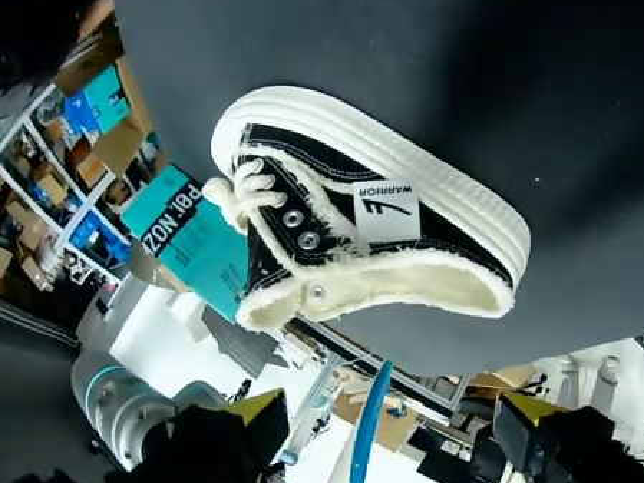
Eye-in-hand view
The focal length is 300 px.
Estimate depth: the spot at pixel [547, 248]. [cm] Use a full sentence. Looking through the camera, the spot at pixel [547, 248] is about 15.3 cm away.
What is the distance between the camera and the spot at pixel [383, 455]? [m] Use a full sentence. The camera is separated from the spot at pixel [383, 455] by 2.608 m.
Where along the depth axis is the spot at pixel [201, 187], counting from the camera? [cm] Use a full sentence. The camera is separated from the spot at pixel [201, 187] by 51.3 cm.
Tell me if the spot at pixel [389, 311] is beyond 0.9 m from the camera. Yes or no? no
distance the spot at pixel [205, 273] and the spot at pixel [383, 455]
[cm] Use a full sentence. Going straight from the spot at pixel [205, 273] to the spot at pixel [383, 455] covers 319.0 cm.
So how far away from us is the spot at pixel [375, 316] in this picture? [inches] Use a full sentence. From where the picture was taken, the spot at pixel [375, 316] is about 18.4 in away.
